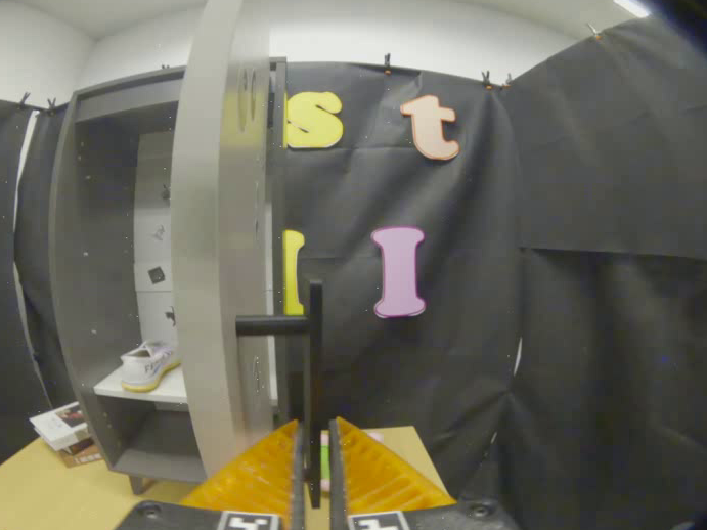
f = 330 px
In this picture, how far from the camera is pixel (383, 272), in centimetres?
97.4 centimetres
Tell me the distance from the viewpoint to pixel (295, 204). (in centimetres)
93.6 centimetres
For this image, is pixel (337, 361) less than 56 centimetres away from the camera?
no
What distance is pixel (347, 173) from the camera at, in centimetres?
96.1 centimetres
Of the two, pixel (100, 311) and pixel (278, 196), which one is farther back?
pixel (100, 311)
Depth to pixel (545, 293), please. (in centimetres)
88.6 centimetres
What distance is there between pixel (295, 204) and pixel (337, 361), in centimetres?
55.9 centimetres
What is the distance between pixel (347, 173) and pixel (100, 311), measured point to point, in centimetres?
78.2 centimetres
